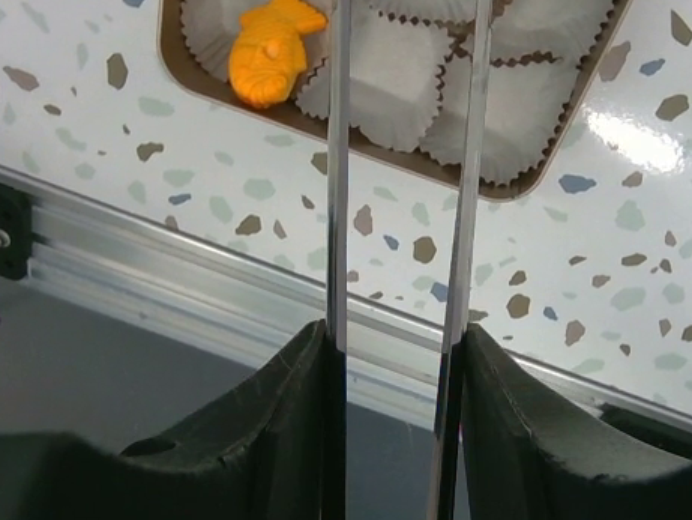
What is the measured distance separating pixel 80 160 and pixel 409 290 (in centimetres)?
22.0

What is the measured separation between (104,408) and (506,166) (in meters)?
0.38

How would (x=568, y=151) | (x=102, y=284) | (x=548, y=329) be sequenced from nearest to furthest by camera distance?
1. (x=568, y=151)
2. (x=548, y=329)
3. (x=102, y=284)

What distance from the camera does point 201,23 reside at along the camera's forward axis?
0.971ft

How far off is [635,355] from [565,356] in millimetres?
45

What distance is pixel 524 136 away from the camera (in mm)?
290

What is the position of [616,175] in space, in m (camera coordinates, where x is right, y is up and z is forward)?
(0.147, 0.046, 0.308)

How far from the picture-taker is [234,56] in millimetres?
281

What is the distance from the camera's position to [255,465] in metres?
0.07

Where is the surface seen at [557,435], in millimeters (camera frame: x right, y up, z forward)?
(29, -24, 77)

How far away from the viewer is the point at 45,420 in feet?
1.71

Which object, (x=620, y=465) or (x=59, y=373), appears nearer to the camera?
(x=620, y=465)

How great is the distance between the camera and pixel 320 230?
1.212 feet

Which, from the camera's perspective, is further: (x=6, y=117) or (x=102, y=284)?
(x=102, y=284)

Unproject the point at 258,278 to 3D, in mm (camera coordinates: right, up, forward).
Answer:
(-57, -12, 398)

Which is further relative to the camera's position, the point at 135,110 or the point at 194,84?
the point at 135,110

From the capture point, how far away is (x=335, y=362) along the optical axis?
0.13 metres

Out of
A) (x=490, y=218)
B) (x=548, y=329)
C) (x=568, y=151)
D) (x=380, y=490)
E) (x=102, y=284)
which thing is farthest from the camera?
(x=380, y=490)

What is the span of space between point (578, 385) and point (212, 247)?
0.26 metres

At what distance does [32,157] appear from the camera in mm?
388

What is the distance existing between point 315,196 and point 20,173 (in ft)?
0.64

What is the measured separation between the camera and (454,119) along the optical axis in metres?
0.29

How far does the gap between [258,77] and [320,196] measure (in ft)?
0.31
